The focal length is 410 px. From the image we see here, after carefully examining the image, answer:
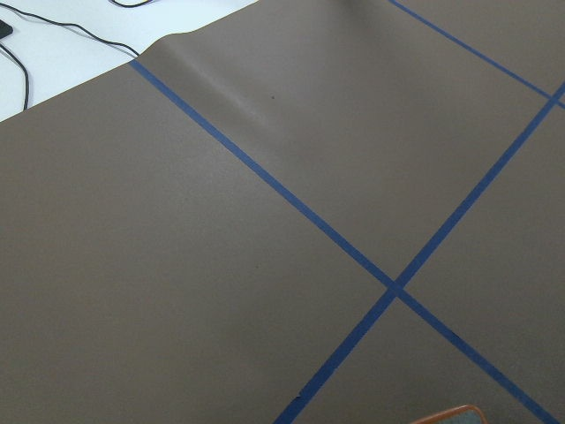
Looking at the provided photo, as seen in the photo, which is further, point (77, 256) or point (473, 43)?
point (473, 43)

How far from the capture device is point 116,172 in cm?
40.7

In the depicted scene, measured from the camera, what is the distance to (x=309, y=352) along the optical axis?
1.121ft

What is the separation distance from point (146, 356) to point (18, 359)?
94 millimetres

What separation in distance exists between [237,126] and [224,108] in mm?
31

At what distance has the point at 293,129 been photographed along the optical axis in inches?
18.51

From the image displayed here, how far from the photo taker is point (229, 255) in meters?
0.38

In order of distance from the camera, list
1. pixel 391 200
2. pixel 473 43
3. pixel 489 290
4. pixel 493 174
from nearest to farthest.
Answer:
pixel 489 290 < pixel 391 200 < pixel 493 174 < pixel 473 43

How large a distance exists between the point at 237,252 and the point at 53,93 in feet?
1.36

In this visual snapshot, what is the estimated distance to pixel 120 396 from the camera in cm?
30.5

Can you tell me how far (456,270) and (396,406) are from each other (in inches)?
5.79

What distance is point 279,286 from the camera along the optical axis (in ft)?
1.21

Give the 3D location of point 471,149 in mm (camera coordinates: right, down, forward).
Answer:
(228, -77, 494)

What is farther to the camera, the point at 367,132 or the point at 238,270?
the point at 367,132

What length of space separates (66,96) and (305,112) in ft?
0.88

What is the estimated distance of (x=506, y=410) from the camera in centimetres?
33.9

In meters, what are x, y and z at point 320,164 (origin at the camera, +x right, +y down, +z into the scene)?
(0.042, -0.054, 0.449)

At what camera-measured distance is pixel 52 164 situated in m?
0.40

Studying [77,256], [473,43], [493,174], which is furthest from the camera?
[473,43]

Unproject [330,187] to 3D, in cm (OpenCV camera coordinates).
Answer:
(5.1, -2.8, 43.4)

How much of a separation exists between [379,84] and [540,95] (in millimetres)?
238

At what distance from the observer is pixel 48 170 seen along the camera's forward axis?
1.302 feet

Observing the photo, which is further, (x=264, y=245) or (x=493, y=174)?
(x=493, y=174)
